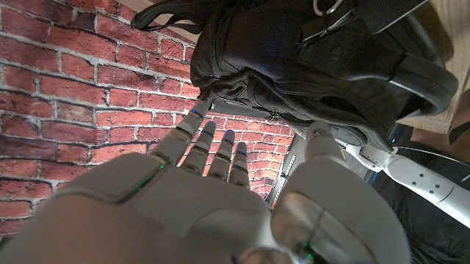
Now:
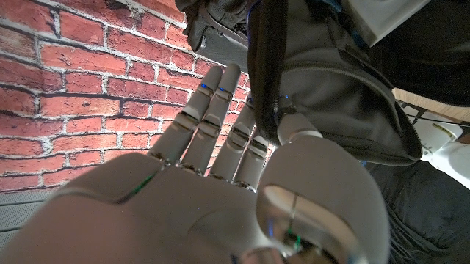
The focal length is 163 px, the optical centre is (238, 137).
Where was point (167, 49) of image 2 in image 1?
[182, 100]
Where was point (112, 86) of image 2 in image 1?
[141, 133]
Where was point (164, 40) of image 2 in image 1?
[180, 94]
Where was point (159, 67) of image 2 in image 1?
[176, 114]
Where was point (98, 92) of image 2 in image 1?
[131, 140]
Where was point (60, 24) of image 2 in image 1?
[110, 97]
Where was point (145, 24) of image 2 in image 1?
[166, 86]
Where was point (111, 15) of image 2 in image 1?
[143, 85]
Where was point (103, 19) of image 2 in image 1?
[137, 88]
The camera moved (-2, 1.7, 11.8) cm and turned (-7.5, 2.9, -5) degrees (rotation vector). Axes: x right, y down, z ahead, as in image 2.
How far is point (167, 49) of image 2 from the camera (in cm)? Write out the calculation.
In image 1: (182, 100)
Lens distortion: small, but non-square pixels can throw off triangulation
Depth by eye ≈ 58.7 cm
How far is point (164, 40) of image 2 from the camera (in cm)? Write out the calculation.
In image 1: (180, 94)
Lens distortion: small, but non-square pixels can throw off triangulation
Depth by eye ≈ 56.8 cm
